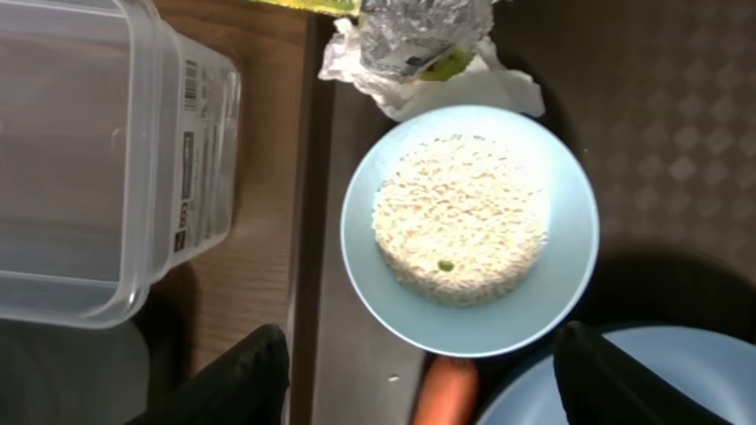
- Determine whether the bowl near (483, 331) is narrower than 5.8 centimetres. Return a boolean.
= False
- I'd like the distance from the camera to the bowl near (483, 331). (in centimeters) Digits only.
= 22.4
